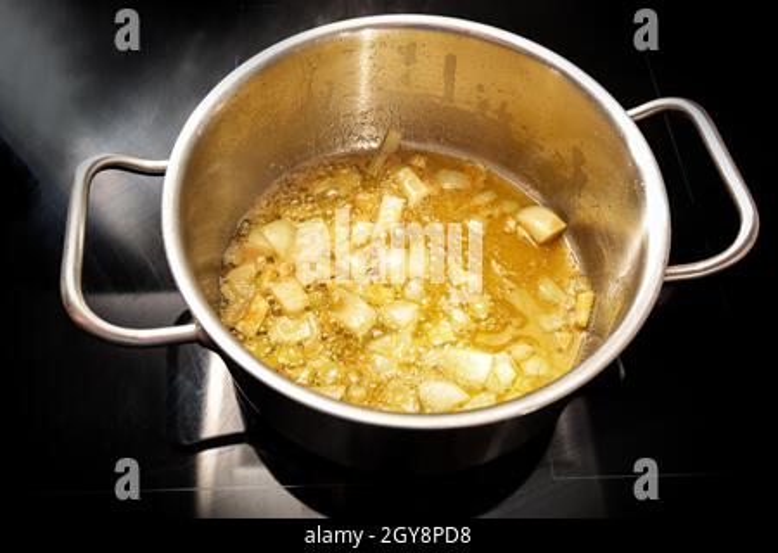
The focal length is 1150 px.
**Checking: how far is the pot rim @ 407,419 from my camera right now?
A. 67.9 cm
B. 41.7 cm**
B

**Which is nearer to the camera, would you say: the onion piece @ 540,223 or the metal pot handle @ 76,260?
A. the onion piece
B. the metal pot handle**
B

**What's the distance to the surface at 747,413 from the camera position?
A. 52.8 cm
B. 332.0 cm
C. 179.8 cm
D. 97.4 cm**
A

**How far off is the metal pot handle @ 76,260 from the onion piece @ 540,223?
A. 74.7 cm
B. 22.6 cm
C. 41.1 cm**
B

